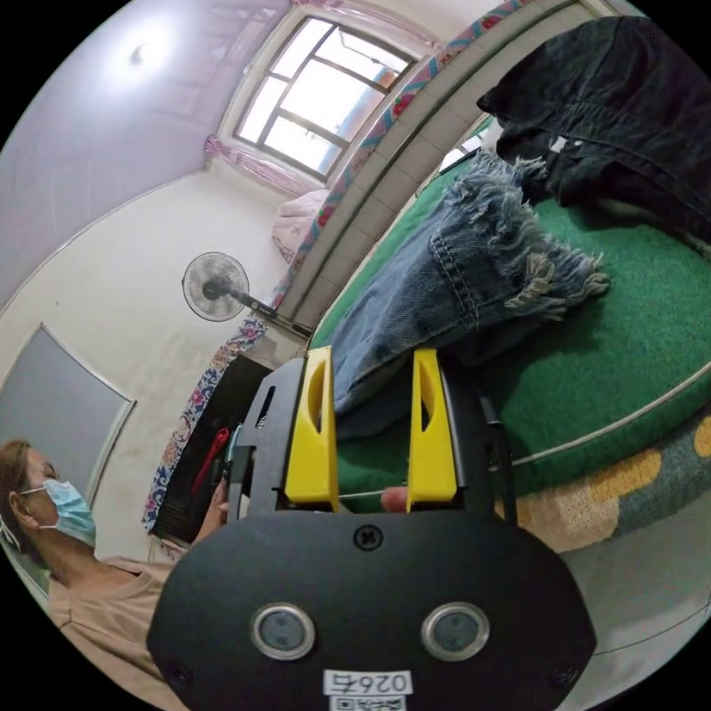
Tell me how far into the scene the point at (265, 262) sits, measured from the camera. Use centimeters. ~265.4 cm.
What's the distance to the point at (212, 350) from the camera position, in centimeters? ~190.5 cm.
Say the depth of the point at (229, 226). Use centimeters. ~254.3 cm.
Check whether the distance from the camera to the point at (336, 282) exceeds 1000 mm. Yep.
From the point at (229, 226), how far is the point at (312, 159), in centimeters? ~155.0 cm.
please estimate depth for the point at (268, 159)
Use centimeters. ~271.4 cm.
